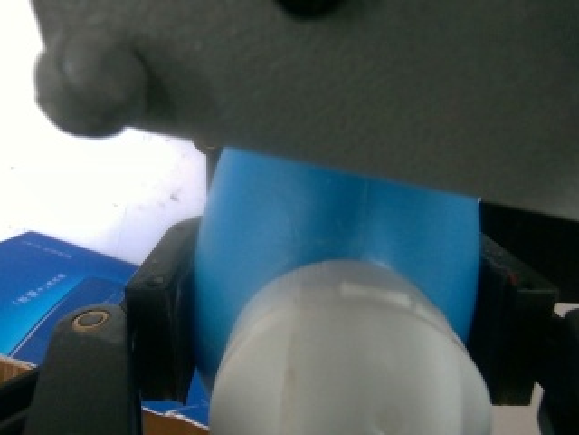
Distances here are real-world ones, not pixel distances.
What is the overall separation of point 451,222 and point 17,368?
274 mm

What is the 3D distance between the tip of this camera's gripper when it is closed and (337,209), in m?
0.044

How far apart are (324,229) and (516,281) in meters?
0.041

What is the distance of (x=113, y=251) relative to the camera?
1.223 feet

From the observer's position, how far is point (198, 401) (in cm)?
23.9

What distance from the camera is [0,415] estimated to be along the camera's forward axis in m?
0.063

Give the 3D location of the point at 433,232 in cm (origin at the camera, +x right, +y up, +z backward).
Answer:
(2.7, -0.3, -7.5)

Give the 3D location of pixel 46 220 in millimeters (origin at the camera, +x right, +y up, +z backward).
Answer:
(-234, -3, -369)

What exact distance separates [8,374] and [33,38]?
0.271 metres

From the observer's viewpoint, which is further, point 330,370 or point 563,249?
point 563,249

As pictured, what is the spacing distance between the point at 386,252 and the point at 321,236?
12 mm

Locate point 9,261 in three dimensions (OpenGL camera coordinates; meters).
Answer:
(-0.227, -0.036, -0.311)

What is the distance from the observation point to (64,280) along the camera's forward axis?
0.310 metres

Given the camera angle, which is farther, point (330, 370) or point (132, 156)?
point (132, 156)

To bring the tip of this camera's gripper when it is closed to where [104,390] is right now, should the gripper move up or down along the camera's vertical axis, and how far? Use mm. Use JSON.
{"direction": "down", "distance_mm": 17}

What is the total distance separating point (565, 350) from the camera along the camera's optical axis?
71 millimetres

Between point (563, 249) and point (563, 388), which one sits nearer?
point (563, 388)

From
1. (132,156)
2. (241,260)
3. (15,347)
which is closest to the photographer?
(241,260)

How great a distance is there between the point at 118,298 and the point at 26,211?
146mm

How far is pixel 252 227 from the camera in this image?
0.247ft

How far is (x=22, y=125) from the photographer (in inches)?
13.69

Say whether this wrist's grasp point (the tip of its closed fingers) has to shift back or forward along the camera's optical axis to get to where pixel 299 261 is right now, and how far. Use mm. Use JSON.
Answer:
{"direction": "back", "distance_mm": 42}

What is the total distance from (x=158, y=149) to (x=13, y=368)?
0.198 m

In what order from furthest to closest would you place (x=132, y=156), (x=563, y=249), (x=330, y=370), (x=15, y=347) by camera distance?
(x=563, y=249)
(x=132, y=156)
(x=15, y=347)
(x=330, y=370)

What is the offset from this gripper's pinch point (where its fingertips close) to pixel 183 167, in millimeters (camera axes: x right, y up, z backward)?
(-102, 52, -237)

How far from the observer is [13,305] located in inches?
10.38

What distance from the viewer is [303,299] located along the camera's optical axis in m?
0.062
